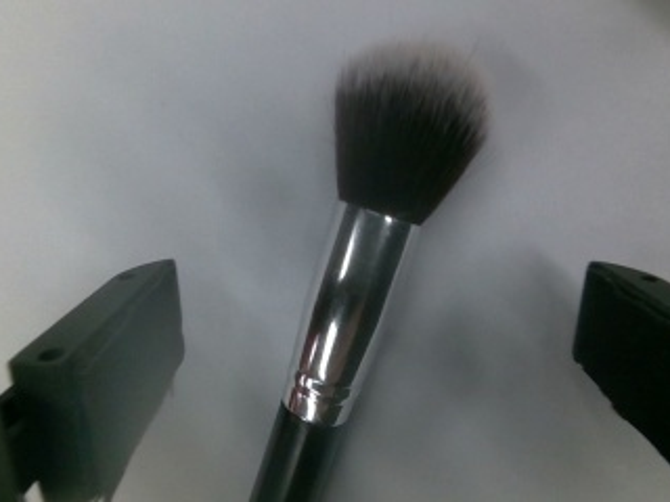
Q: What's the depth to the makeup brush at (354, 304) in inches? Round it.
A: 4 in
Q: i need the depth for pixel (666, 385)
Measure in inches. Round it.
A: 3 in
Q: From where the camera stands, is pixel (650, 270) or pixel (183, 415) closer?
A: Pixel (650, 270)
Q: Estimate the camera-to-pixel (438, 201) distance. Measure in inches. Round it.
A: 4 in
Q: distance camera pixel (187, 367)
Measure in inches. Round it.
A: 5 in
